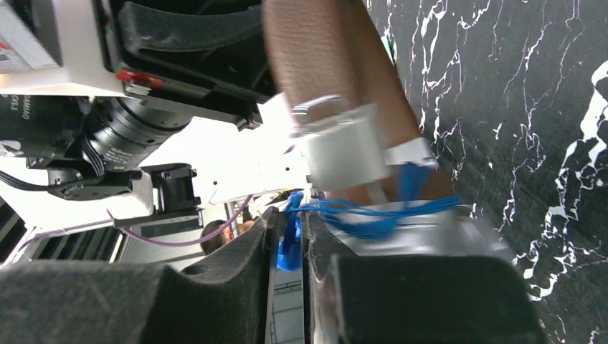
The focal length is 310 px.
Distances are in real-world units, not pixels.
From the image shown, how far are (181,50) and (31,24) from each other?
0.177 feet

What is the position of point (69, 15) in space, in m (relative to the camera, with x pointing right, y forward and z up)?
(-0.097, 0.127, 0.066)

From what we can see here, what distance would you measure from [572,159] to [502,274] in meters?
0.240

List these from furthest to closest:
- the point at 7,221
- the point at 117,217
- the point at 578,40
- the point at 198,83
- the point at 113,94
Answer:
the point at 7,221, the point at 117,217, the point at 578,40, the point at 198,83, the point at 113,94

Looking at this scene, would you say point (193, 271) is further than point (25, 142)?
No

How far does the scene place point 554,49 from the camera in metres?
0.206

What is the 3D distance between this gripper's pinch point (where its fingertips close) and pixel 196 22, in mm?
103

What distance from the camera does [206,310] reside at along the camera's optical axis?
0.162ft

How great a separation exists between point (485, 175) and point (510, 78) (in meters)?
0.096

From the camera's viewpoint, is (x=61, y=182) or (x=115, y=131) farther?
(x=61, y=182)

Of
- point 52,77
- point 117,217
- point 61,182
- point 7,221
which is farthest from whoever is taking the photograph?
point 7,221

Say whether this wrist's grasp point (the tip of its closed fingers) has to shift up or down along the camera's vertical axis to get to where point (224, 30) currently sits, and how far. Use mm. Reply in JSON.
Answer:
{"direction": "up", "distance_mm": 91}

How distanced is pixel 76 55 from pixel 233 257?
0.116 meters

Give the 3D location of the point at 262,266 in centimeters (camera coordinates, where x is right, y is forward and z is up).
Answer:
(-1.4, 10.5, -3.1)

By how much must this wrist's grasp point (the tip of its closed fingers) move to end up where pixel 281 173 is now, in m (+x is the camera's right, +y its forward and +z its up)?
(-0.031, 0.375, 0.020)

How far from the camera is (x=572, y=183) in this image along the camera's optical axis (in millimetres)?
212

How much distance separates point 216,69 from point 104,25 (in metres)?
0.054

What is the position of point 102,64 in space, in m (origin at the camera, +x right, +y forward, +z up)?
(-0.092, 0.140, 0.050)

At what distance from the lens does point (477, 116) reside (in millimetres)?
297

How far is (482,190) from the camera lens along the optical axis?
1.015ft

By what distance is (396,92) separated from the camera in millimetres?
218

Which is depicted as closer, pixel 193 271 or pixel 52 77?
pixel 193 271

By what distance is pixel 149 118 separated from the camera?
19.5 centimetres

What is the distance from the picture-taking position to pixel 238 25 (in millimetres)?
161

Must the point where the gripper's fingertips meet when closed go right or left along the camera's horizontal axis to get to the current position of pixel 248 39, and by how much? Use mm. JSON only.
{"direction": "left", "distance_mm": 24}

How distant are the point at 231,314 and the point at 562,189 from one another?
25.6 cm

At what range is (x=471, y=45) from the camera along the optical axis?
0.285 m
